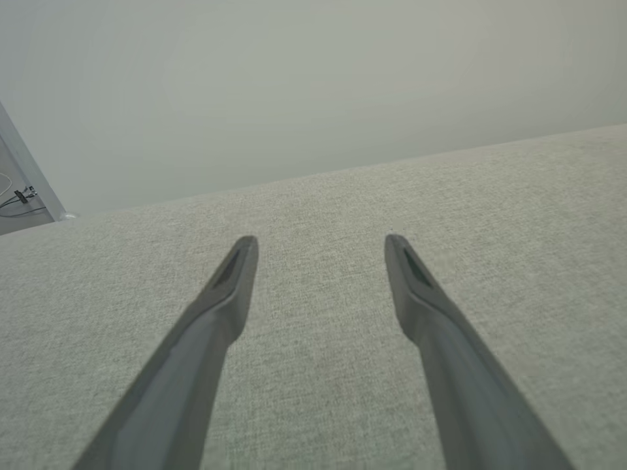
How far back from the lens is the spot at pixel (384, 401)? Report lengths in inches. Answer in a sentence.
From where the picture was taken, the spot at pixel (384, 401) is about 4.9 in away.
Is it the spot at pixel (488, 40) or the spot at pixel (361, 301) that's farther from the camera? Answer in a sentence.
Of the pair the spot at pixel (488, 40) and the spot at pixel (361, 301), the one farther out is the spot at pixel (488, 40).
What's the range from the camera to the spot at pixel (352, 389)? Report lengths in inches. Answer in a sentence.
Measured from the camera, the spot at pixel (352, 389) is 5.1 in away.
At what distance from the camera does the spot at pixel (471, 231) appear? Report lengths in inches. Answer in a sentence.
The range from the camera to the spot at pixel (471, 231) is 7.9 in.
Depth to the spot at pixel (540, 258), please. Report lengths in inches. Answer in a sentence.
From where the picture was taken, the spot at pixel (540, 258) is about 6.9 in away.
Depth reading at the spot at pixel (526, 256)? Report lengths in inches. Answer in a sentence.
From the viewpoint of this photo, the spot at pixel (526, 256) is 7.0 in away.
